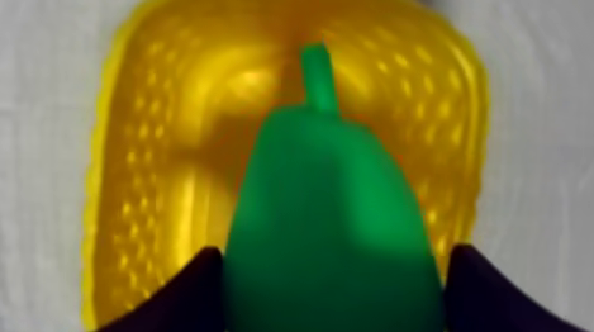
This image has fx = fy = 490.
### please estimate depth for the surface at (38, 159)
0.296 metres

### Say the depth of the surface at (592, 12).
0.321 metres

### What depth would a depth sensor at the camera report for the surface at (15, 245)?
0.300 metres

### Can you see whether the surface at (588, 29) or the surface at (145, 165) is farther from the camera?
the surface at (588, 29)

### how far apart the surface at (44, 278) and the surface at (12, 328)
0.055 metres

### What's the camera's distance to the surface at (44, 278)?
0.304 metres

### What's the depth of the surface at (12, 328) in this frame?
0.305 metres

